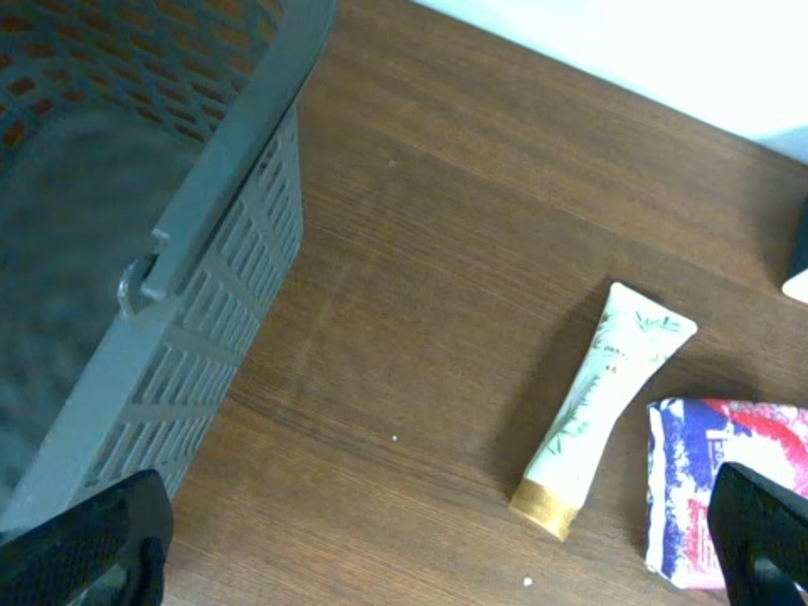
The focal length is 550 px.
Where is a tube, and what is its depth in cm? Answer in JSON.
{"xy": [642, 330], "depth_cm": 45.5}
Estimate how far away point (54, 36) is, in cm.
39.5
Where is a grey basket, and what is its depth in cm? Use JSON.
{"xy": [103, 175], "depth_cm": 46.1}
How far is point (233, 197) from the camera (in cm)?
20.7
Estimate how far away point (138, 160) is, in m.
0.468
